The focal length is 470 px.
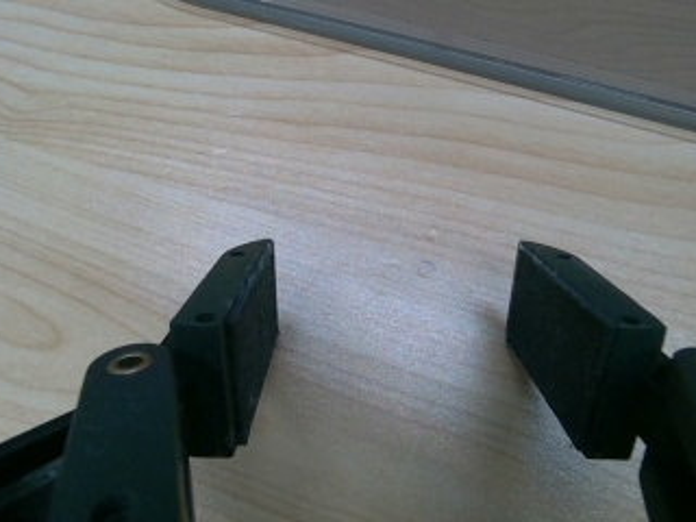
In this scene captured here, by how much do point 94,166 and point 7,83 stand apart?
0.050 meters

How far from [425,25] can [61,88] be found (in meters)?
0.118

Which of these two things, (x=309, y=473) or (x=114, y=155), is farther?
(x=114, y=155)

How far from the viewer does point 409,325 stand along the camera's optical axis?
10.7cm

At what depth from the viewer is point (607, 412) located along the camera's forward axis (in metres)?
0.066

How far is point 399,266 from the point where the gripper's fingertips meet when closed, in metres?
0.006

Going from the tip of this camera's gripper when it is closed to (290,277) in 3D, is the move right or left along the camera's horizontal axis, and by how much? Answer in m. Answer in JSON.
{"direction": "left", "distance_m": 0.024}

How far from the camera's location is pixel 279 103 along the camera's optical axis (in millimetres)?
143

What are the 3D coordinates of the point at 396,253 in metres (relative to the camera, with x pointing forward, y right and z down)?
(0.117, 0.012, -0.002)

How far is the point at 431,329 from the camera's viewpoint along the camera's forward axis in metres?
0.107

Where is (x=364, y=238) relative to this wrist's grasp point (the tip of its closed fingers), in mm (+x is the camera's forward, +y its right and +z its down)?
(7, -7, -12)

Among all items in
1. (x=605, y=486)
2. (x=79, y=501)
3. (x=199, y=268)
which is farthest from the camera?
(x=199, y=268)

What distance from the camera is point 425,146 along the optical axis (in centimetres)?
13.4

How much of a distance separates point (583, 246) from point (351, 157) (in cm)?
6.5

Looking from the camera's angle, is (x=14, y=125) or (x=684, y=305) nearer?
(x=684, y=305)

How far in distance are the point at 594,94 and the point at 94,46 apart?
0.531 feet

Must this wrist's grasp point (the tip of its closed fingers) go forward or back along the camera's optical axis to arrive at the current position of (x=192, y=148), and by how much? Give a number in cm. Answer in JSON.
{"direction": "forward", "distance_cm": 2.2}

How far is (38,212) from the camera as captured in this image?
124 mm

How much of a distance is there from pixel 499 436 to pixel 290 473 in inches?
1.67

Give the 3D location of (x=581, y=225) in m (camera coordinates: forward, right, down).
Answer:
(0.120, 0.060, -0.009)

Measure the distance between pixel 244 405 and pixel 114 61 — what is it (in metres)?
0.134

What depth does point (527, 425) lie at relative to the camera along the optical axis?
0.096 meters

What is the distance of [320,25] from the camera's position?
0.160 m

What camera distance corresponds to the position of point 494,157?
131 millimetres

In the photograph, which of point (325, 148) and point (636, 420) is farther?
point (325, 148)

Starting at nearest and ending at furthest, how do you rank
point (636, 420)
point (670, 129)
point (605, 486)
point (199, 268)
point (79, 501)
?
point (79, 501) → point (636, 420) → point (605, 486) → point (199, 268) → point (670, 129)

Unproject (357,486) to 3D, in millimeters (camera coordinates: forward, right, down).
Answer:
(91, 2, 43)
